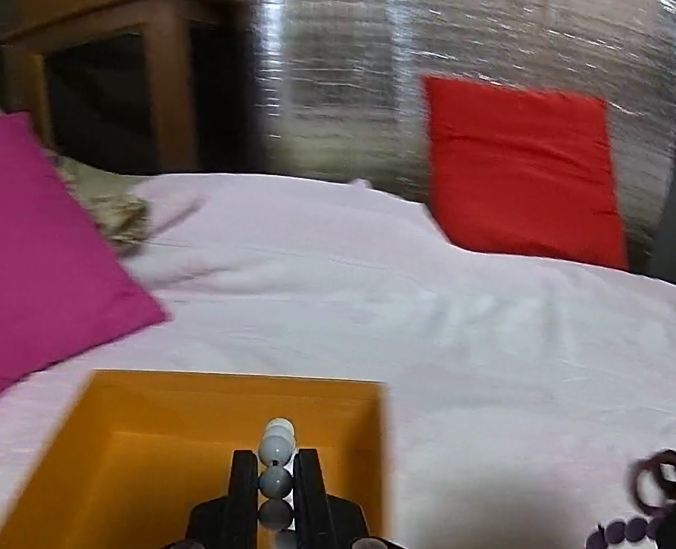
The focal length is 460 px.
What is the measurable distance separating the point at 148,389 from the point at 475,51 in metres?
0.923

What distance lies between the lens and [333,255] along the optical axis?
59.4 centimetres

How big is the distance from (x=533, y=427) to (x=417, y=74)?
2.660 ft

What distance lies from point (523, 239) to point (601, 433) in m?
0.495

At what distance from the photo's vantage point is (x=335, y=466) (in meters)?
0.289

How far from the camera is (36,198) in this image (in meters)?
0.435

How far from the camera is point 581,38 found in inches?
31.77

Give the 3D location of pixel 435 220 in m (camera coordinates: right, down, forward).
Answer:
(0.178, -0.101, 0.817)

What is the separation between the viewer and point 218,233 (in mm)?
595

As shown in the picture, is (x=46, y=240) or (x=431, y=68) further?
(x=431, y=68)

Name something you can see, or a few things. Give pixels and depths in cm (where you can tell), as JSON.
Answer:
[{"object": "open orange box", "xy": [135, 452], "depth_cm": 29.0}, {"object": "white bead bracelet", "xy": [278, 484]}]

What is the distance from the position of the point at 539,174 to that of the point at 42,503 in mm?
883

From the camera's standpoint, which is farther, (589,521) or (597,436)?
(597,436)

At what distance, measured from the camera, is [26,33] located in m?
0.740

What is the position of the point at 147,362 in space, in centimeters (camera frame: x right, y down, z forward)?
(-18.4, 8.3, 41.1)

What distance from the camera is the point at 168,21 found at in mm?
734

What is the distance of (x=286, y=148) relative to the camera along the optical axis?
3.439 ft

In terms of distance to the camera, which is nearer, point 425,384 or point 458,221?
point 425,384
